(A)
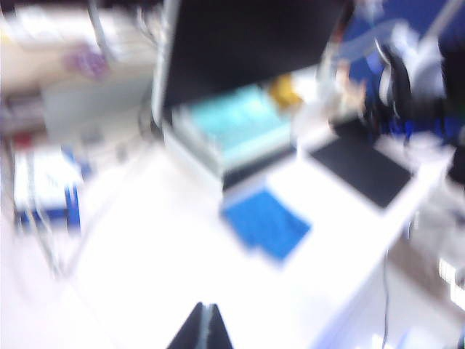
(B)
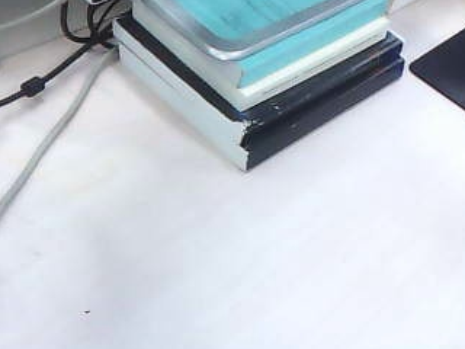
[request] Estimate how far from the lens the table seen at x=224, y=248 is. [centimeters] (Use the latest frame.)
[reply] 63 cm
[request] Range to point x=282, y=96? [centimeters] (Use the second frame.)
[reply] 72 cm
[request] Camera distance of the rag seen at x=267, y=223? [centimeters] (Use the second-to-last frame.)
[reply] 69 cm
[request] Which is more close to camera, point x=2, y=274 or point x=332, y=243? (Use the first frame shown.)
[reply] point x=2, y=274
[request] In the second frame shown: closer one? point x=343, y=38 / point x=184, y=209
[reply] point x=184, y=209
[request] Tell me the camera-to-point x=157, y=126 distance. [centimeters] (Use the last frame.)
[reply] 72 cm
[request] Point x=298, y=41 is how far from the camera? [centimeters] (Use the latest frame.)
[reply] 71 cm
